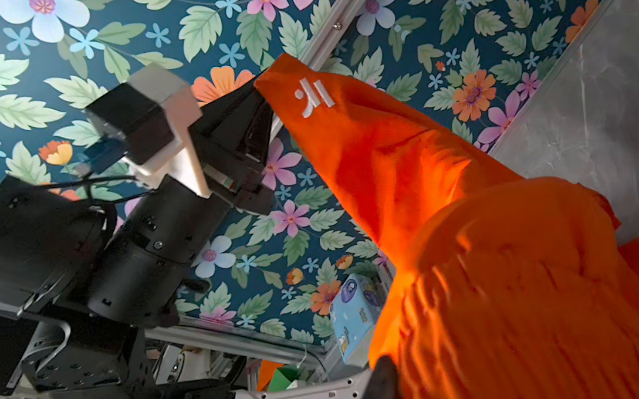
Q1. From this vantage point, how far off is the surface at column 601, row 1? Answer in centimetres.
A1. 65.5 centimetres

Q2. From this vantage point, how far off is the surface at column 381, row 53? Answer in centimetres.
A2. 65.6 centimetres

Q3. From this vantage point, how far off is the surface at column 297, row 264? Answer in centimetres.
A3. 85.4 centimetres

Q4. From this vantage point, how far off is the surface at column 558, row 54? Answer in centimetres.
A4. 70.4 centimetres

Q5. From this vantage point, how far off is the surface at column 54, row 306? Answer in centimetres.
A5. 33.7 centimetres

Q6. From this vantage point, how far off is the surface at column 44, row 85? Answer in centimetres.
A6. 61.5 centimetres

